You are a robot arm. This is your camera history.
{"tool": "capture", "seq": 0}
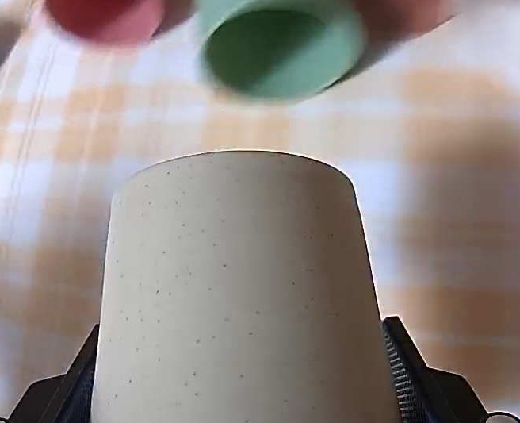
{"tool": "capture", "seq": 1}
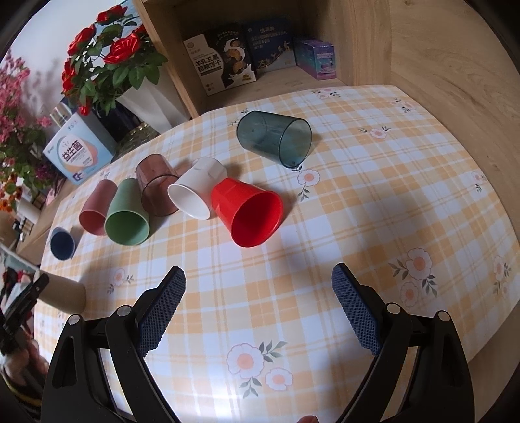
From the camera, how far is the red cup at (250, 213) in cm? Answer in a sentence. That's 23.1 cm.
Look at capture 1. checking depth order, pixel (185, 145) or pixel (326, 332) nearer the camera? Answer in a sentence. It's pixel (326, 332).
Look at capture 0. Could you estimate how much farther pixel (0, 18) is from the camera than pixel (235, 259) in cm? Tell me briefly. 27.6 cm more distance.
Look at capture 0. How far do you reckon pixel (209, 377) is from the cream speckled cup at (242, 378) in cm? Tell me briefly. Just about 0.5 cm.
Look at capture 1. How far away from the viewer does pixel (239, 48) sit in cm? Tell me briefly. Somewhere near 45.0 cm.
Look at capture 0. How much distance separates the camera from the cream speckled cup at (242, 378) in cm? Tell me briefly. About 7.6 cm.
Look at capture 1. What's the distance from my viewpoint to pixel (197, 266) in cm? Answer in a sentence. Pixel (197, 266) sits about 23.0 cm away.
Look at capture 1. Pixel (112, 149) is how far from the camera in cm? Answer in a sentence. It's 53.9 cm away.
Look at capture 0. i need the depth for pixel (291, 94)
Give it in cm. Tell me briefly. Estimated at 24.7 cm.
